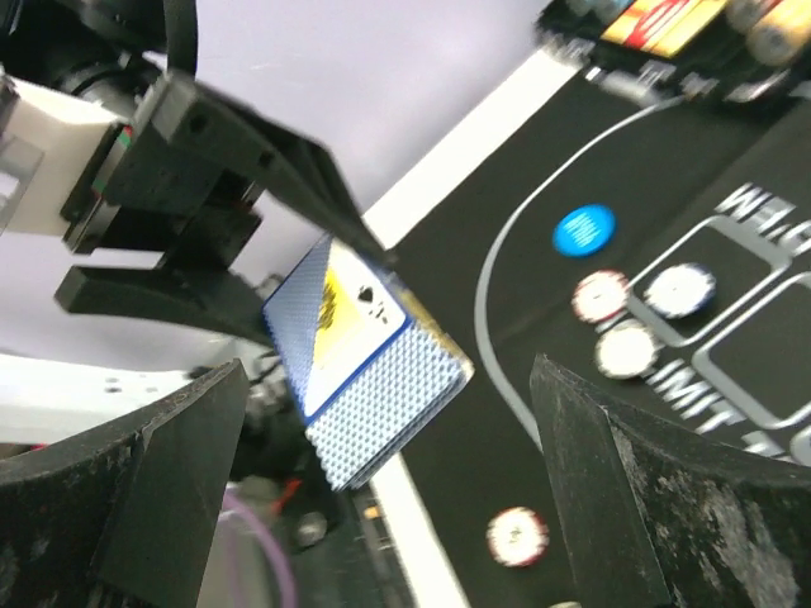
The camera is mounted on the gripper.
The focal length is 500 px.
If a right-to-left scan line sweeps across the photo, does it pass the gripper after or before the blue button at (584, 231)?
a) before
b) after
b
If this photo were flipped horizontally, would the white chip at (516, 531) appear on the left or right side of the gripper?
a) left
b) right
a
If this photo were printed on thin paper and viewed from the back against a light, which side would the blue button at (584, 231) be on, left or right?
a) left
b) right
a
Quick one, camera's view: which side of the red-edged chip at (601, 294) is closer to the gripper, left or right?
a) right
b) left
b
